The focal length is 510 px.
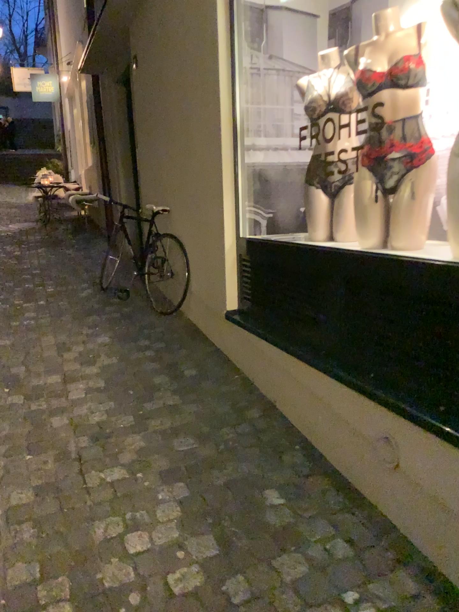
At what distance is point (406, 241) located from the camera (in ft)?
6.92

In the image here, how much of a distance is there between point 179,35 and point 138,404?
2.61 meters

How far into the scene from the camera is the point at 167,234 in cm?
435

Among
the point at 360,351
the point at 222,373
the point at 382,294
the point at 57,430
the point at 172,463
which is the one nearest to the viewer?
the point at 382,294

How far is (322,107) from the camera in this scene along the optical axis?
8.25 ft

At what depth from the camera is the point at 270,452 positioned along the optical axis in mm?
2234

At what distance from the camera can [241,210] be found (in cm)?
305

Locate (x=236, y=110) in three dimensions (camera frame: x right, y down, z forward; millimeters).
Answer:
(47, -1098, 2934)

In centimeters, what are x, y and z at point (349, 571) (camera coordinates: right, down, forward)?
(38, 85, 159)

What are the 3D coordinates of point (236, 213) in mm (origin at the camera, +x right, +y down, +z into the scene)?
(49, -519, 3039)

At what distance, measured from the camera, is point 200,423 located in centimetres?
249

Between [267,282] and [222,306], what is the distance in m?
0.62

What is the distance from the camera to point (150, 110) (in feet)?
15.0

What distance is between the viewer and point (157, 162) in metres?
4.47

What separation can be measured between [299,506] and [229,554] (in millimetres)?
336

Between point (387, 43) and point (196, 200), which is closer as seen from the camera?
point (387, 43)

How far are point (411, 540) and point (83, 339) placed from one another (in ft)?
8.56

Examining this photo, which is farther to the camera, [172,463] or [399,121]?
[172,463]

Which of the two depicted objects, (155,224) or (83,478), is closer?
(83,478)

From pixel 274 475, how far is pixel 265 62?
235cm

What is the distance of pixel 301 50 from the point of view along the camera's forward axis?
120 inches

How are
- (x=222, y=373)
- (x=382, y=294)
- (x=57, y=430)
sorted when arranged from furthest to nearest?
(x=222, y=373), (x=57, y=430), (x=382, y=294)

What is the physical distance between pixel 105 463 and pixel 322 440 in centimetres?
94
